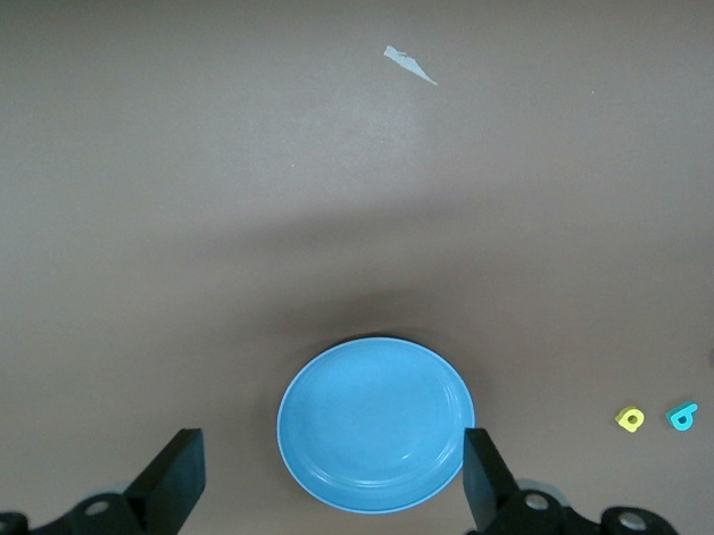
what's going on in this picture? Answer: a gripper's two black fingers are over a plain greyish surface with a round blue plate, two small colourful letter-like pieces off to the right and a pale scrap near the top.
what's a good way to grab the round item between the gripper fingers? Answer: pinch it by the rim
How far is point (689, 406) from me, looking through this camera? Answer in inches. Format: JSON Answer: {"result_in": 18.3}
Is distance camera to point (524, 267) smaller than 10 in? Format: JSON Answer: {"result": false}
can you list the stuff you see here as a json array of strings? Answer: ["blue plate", "small yellow letter-like piece", "small blue letter-like piece", "pale torn scrap", "black gripper fingers"]
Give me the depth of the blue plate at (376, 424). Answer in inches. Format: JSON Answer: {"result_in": 18.0}
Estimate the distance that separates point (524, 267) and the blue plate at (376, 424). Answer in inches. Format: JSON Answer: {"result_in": 8.7}
